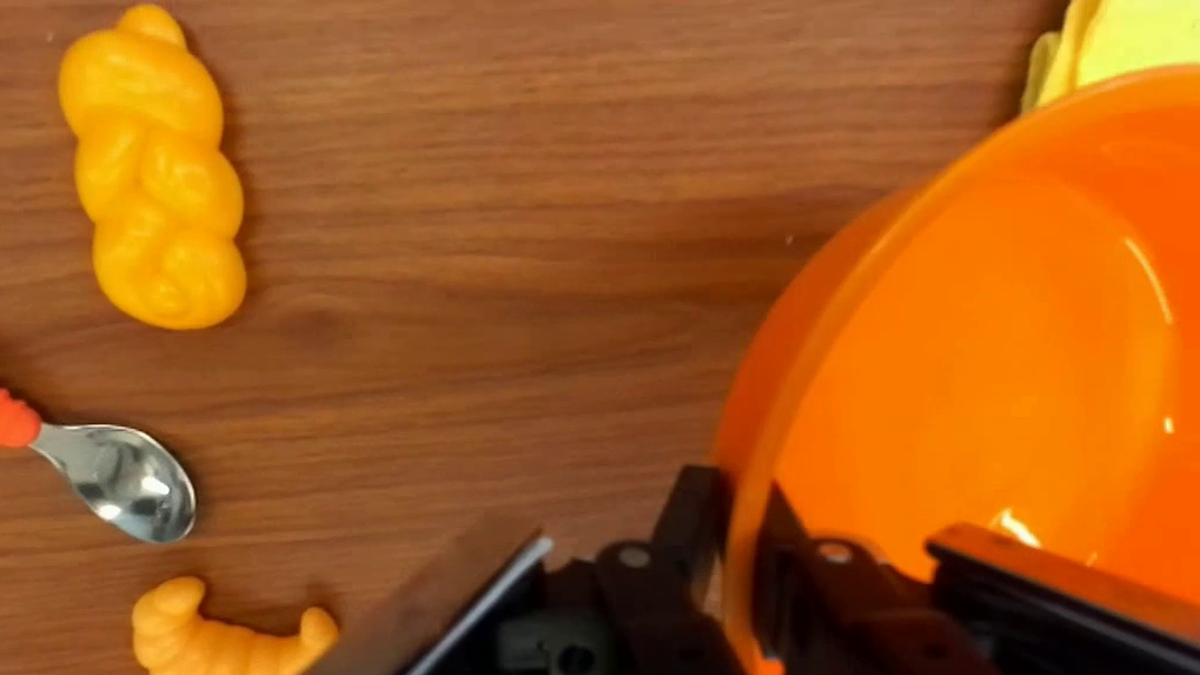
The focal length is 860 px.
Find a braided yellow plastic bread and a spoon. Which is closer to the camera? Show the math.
Braided yellow plastic bread: at (140, 101), depth ~ 21.0 cm
Spoon: at (125, 475), depth ~ 26.2 cm
Compare the depths: 21.0 < 26.2
Closer to the camera: braided yellow plastic bread
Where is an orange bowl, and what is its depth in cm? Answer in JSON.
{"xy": [1035, 369], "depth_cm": 20.8}
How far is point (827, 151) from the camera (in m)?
0.251
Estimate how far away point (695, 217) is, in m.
0.254
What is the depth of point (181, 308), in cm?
23.2
